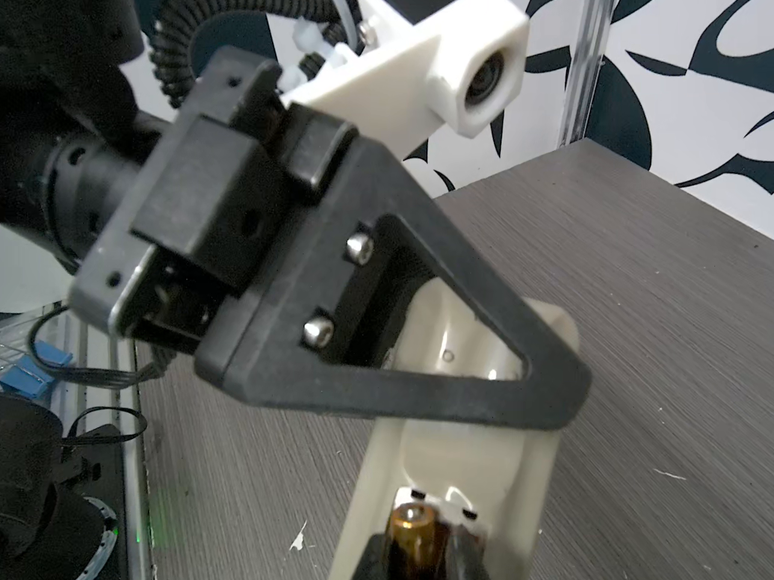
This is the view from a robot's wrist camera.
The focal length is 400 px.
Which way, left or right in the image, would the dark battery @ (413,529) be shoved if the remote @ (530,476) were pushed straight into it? left
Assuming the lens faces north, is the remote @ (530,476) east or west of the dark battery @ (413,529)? east
